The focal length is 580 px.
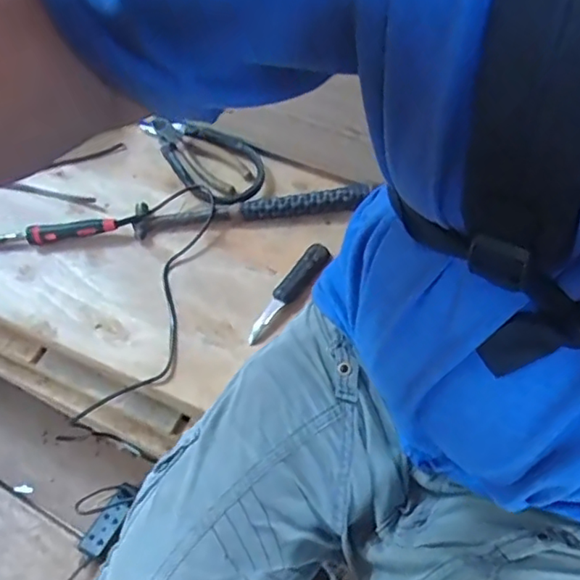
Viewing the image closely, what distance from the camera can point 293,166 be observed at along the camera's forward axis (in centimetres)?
76.3

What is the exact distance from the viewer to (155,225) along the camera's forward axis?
0.74 metres

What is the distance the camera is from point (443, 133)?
256 millimetres

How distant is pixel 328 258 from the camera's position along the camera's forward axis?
0.70 meters

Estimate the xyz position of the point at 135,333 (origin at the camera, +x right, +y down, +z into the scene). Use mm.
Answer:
(-179, 50, 673)

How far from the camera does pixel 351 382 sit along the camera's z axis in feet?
1.52

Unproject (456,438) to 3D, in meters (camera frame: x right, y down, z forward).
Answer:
(0.108, 0.096, 0.376)

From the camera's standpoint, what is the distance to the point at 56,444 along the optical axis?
3.114 feet

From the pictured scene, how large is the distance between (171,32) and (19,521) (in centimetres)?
84.7

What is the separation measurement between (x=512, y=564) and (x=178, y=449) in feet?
0.85

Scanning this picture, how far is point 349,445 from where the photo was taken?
45.8 centimetres

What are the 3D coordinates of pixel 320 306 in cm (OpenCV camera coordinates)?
(2.7, 1.4, 51.2)

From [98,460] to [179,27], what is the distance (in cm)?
83.6

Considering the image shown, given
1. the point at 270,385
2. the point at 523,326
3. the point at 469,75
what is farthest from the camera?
the point at 270,385

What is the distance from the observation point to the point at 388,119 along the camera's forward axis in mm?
292

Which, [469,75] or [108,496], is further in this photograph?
[108,496]

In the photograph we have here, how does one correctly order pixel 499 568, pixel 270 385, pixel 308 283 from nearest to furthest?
pixel 499 568, pixel 270 385, pixel 308 283

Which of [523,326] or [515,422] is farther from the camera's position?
[515,422]

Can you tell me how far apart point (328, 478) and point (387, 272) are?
181 millimetres

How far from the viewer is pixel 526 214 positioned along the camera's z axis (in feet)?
0.82

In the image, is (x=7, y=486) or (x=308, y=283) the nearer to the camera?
(x=308, y=283)

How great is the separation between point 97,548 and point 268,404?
51.9cm

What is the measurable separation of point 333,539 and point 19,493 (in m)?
0.63
